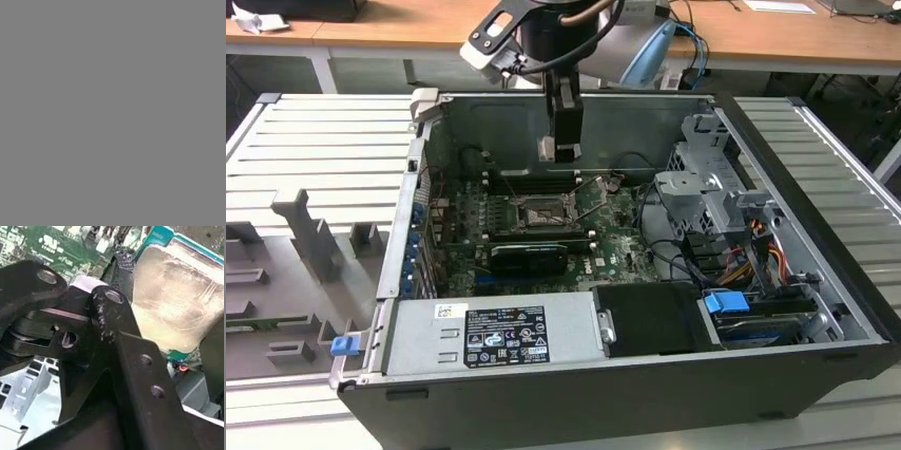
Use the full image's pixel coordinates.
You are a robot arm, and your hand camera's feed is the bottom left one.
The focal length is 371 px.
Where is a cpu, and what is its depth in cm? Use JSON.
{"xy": [184, 296], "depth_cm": 14.5}
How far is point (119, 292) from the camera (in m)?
0.119
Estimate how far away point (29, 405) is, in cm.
29.0
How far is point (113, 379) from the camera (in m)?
0.084
